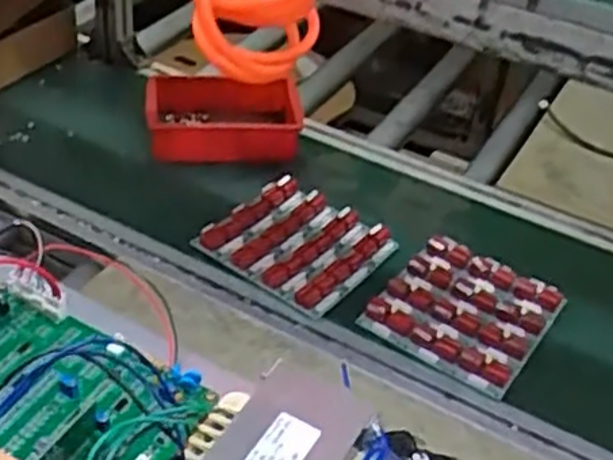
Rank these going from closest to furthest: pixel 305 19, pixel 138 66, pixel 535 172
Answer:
pixel 305 19, pixel 535 172, pixel 138 66

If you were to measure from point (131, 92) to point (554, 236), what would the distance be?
611 millimetres

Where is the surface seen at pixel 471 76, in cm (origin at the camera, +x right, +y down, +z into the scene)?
(38.1, -35.5, 196.8)

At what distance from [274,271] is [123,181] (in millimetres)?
293

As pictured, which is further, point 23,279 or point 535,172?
point 535,172

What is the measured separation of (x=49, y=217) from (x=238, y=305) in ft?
0.917

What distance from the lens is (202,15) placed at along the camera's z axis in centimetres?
59.6

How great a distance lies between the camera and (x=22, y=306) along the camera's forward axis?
0.494 m

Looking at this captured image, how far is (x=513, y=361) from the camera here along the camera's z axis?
2.830 feet

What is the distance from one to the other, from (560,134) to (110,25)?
70.5 centimetres

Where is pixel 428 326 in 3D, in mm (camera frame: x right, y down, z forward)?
(127, 101, 883)

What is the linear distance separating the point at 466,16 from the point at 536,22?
0.063m

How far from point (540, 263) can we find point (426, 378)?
1.075ft

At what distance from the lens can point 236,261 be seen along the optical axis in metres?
0.927

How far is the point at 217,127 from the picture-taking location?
1.094 m

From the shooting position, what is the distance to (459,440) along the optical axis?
0.785m

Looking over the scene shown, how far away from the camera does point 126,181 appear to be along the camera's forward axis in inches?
43.50

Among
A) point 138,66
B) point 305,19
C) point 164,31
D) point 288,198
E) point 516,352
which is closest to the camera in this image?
point 305,19

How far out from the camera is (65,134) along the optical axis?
3.703ft

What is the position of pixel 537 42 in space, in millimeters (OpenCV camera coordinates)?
(169, -137, 625)

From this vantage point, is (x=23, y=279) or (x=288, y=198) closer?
(x=23, y=279)

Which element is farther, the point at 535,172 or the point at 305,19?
the point at 535,172

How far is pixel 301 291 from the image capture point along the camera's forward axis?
89.7cm
